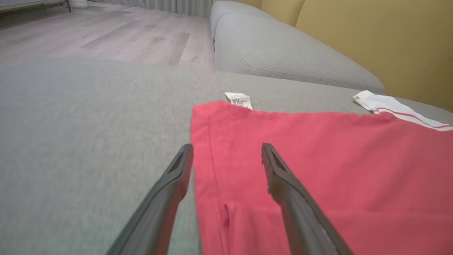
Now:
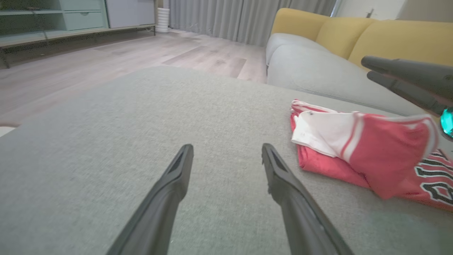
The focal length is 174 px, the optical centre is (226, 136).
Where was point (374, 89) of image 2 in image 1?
[329, 60]
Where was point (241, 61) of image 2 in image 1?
[183, 35]
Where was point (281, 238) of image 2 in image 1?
out of view
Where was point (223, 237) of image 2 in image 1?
out of view
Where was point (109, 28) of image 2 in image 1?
[1, 9]
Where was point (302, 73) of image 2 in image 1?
[252, 47]
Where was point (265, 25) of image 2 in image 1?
out of view
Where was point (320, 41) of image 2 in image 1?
[264, 8]
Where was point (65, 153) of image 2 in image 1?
out of view
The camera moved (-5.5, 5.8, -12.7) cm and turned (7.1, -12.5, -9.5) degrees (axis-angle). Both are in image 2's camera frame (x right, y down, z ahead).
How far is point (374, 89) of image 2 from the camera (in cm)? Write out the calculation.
Same point in image 1: (329, 60)
Lens distortion: too large to triangulate
Estimated depth ≈ 64.3 cm
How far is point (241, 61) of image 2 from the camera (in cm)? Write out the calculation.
Same point in image 1: (183, 35)
Lens distortion: small
With the camera's turn undone = (183, 35) rotated by (-7.1, 12.5, 9.5) degrees = (237, 61)
Shift in x = 237 - 241 = -4 px, too small to triangulate
Estimated depth ≈ 214.9 cm
